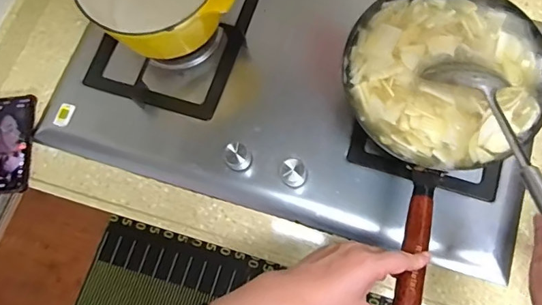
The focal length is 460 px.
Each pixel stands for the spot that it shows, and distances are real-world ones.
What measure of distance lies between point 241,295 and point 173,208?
31.6 cm

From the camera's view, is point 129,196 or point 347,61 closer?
point 347,61

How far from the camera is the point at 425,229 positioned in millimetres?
521

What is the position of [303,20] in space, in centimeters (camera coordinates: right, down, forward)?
(6.1, -24.4, 83.2)

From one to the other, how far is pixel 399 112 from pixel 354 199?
6.28 inches

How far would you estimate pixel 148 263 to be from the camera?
1.547 metres

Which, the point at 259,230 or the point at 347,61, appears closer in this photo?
the point at 347,61

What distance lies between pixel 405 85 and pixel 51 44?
0.645m

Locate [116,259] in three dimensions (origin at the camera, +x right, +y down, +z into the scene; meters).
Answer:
(-0.494, 0.346, 1.545)

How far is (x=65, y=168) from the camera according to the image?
76.1 centimetres

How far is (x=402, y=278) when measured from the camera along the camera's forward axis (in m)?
0.499

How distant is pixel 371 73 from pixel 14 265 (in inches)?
57.20

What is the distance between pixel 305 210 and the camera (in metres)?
0.693

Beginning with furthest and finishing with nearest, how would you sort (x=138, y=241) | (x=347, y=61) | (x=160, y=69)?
(x=138, y=241) → (x=160, y=69) → (x=347, y=61)

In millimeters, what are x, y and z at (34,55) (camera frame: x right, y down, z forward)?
(-416, -173, 848)

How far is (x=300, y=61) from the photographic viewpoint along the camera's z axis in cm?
85.2

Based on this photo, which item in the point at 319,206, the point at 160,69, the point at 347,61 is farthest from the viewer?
the point at 160,69

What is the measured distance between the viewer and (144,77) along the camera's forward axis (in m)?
0.769

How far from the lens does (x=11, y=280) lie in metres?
1.579

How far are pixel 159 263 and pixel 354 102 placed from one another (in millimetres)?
1130

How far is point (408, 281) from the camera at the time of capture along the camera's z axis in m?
0.496

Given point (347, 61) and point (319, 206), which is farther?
point (319, 206)

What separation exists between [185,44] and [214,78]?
0.099m
